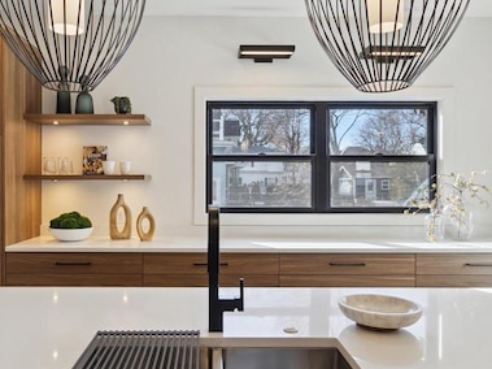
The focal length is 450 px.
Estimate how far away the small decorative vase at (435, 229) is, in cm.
327.1
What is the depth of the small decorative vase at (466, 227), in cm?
325.9
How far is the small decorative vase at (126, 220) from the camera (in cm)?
324.0
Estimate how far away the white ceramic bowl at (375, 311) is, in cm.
137.7
